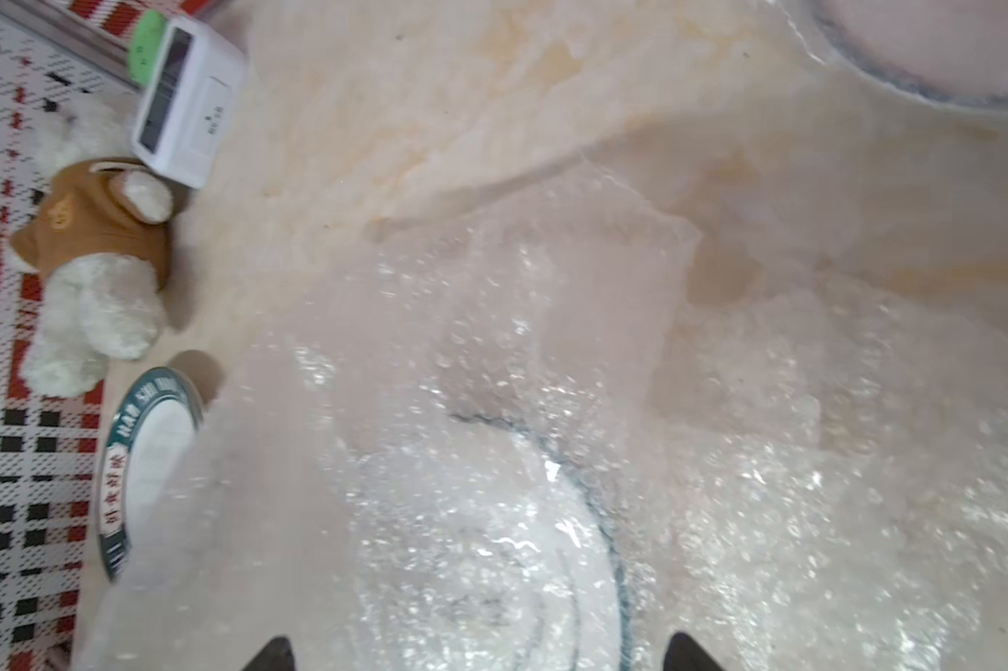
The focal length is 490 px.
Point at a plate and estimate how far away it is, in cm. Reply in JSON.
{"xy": [157, 415], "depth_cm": 49.6}
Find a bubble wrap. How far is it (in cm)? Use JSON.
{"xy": [481, 603], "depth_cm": 26.3}
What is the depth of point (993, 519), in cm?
16.4
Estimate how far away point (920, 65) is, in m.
0.186
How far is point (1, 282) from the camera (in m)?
0.598
